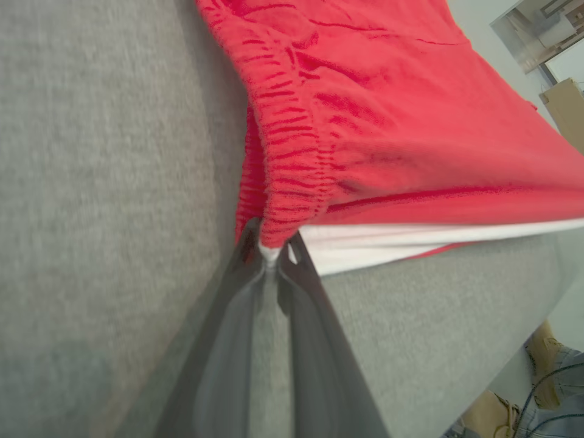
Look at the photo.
Where along the depth axis is the spot at pixel 109,87, counting from the camera? No need to be exact. ~8 cm
In this photo, does the spot at pixel 174,358 lie less than 4 cm from the point the shot was taken from? Answer yes or no. no
I want to know how far the spot at pixel 198,34 is from the camera. No need to be exact. ~11 cm
What's the camera's distance to the spot at pixel 318,67? No need to be exact. ~15 cm
distance from camera to the spot at pixel 16,198? No need to be exact. ~6 cm
